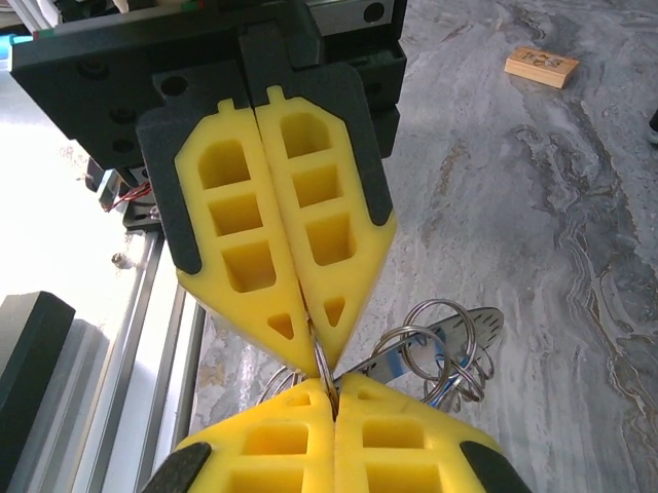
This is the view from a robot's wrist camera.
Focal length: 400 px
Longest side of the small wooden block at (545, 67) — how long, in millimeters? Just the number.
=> 61
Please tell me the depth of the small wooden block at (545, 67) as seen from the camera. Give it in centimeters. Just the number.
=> 38.2
